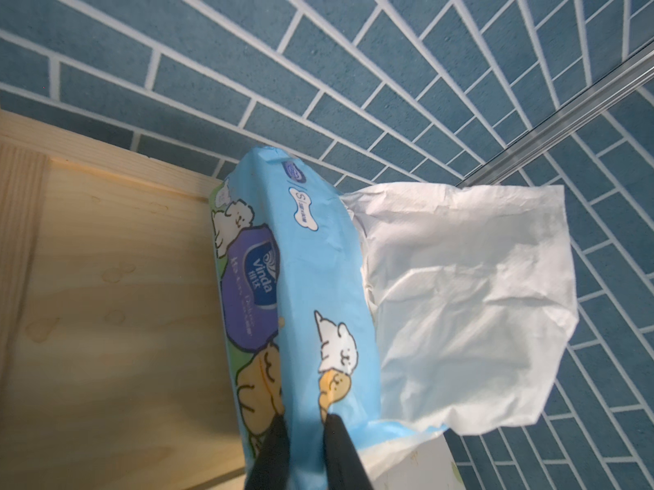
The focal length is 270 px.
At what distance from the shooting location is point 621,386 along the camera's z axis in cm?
45.5

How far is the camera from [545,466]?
19.77 inches

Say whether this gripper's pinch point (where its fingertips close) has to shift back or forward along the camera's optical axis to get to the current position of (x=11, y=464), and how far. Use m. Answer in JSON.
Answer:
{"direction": "back", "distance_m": 0.020}

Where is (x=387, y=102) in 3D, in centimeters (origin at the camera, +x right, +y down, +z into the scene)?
(7.1, -16.1, 35.1)

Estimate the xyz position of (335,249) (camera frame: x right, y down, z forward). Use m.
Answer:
(0.003, 0.003, 0.130)

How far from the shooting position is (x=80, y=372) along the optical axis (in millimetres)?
92

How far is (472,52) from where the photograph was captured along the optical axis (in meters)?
0.340

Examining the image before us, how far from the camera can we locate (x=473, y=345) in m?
0.123

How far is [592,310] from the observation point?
19.23 inches

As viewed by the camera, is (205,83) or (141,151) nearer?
(205,83)

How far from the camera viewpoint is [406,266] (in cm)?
14.6

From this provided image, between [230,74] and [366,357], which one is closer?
[366,357]

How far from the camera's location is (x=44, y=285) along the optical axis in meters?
0.098

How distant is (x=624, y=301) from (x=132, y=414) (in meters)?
0.653

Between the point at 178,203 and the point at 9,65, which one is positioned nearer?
the point at 178,203

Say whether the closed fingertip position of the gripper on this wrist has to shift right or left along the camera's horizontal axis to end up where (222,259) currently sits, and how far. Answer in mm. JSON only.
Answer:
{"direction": "left", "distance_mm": 43}

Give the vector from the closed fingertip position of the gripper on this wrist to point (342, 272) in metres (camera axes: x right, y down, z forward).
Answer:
(0.014, -0.044, 0.032)

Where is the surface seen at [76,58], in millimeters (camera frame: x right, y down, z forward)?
(-190, -133, 202)

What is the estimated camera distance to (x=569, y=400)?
0.493 meters

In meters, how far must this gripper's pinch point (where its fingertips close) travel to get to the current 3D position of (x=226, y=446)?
0.048

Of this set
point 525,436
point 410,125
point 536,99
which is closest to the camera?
point 410,125

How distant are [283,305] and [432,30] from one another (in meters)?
0.320

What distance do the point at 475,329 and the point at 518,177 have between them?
1.864 ft

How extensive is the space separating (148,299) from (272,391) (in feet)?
0.250

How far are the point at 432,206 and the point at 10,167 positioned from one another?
208 mm

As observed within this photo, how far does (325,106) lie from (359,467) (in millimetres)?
320

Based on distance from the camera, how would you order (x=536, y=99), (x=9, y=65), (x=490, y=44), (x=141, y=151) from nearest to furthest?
(x=9, y=65) < (x=141, y=151) < (x=490, y=44) < (x=536, y=99)
